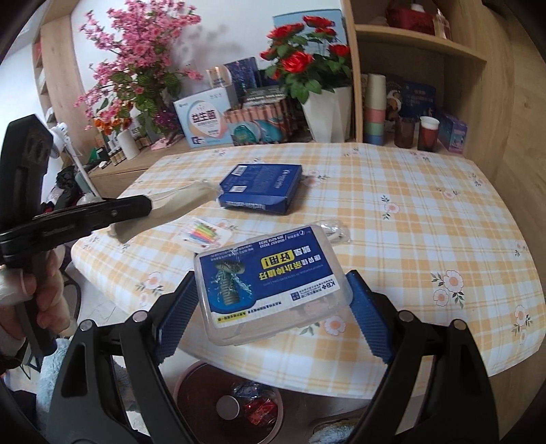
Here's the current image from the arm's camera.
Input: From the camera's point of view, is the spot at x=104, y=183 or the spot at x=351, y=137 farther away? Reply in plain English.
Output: I think the spot at x=104, y=183.
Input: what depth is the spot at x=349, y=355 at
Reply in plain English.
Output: It's roughly 0.189 m from the lens.
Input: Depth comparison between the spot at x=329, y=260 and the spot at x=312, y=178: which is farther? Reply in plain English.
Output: My answer is the spot at x=312, y=178.
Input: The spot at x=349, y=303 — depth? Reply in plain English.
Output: That's 0.096 m.
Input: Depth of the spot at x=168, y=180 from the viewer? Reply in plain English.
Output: 0.596 m, roughly.
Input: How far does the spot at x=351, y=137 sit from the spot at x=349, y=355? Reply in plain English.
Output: Straight line: 0.621 m.
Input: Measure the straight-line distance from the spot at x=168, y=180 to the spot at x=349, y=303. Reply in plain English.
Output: approx 0.641 m
